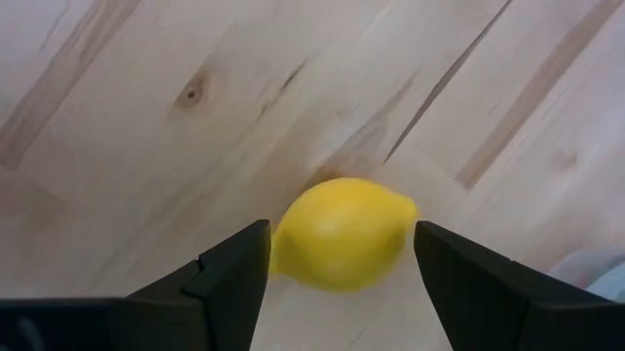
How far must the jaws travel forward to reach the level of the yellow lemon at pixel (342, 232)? 0.4 inches from the fingertips.
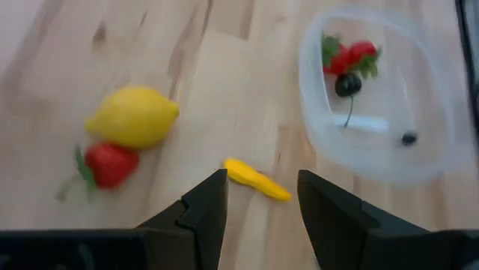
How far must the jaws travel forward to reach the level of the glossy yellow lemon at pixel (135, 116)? 2.9 inches from the fingertips.
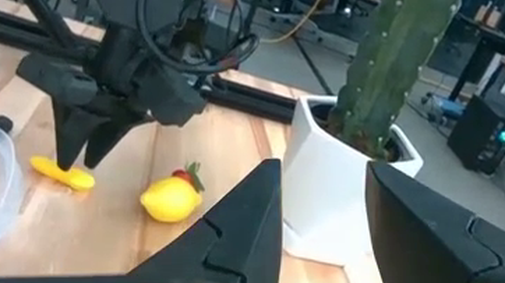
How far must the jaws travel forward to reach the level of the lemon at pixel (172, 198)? 10.8 inches from the fingertips.
